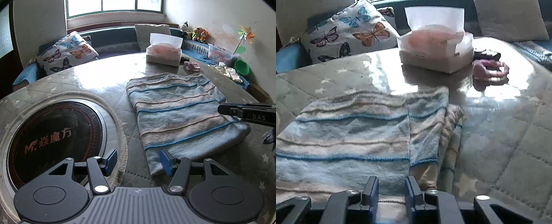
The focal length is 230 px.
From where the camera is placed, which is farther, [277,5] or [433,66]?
[277,5]

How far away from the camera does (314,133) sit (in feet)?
0.806

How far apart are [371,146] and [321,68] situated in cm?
38.3

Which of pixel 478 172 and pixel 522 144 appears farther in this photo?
pixel 522 144

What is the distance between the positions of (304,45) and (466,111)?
157.9 cm

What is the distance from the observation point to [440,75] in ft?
1.273

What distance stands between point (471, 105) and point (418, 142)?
125 mm

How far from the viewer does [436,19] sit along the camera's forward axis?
15.75 inches

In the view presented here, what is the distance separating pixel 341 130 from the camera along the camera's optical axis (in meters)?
0.241

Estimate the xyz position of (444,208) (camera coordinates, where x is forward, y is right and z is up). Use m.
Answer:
(0.080, 0.012, -0.036)

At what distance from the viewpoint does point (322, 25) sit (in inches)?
59.22

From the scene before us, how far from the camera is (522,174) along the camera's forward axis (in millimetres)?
189

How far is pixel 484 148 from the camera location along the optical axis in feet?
0.744

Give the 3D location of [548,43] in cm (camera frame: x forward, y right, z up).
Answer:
(153.8, 108.2, 56.1)

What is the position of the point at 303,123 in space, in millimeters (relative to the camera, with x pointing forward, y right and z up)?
(265, -139, -13)

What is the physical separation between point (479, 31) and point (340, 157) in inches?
72.31

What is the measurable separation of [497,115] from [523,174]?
0.097m

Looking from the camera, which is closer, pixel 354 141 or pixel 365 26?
pixel 354 141

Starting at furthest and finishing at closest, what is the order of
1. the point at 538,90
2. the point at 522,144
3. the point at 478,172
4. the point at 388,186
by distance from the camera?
the point at 538,90, the point at 522,144, the point at 478,172, the point at 388,186

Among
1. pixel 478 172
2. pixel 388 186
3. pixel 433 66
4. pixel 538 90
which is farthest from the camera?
pixel 433 66

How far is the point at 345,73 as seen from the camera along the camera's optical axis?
0.456 m

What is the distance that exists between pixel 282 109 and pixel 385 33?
1243mm

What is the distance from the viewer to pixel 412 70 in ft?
1.372
